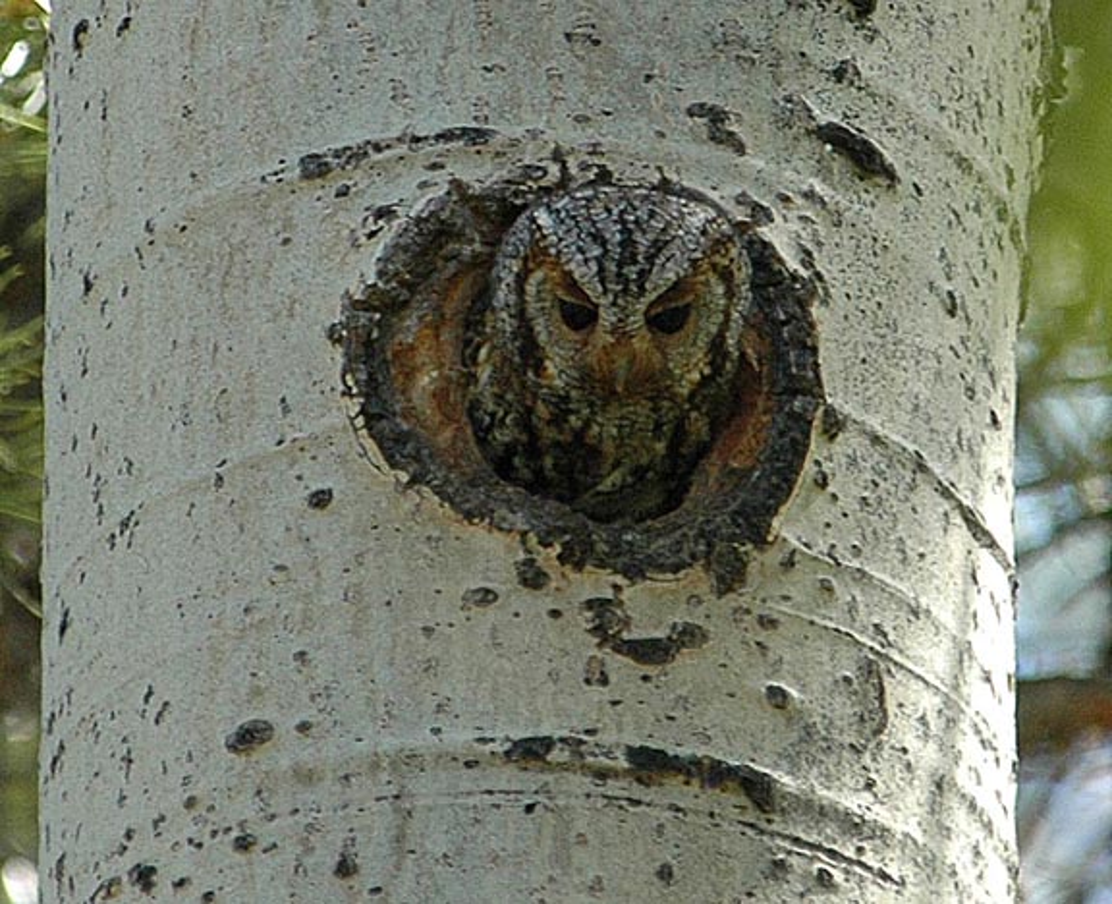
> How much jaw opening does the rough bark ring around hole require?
roughly 0.104 m
